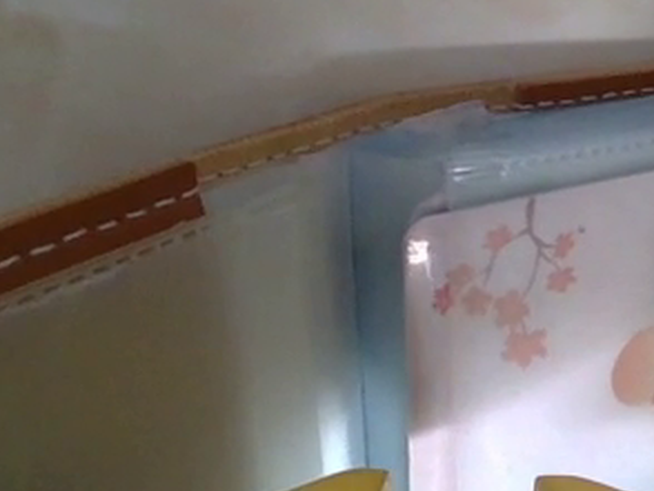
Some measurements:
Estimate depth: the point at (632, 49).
0.109 m
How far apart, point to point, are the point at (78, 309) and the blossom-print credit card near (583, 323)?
0.058 m
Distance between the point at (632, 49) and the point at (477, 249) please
0.037 m
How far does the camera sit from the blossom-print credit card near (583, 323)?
0.106 m
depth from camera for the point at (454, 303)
0.098 m
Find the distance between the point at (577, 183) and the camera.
0.098 m
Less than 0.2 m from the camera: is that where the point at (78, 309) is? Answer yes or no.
yes
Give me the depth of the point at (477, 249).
0.096 m
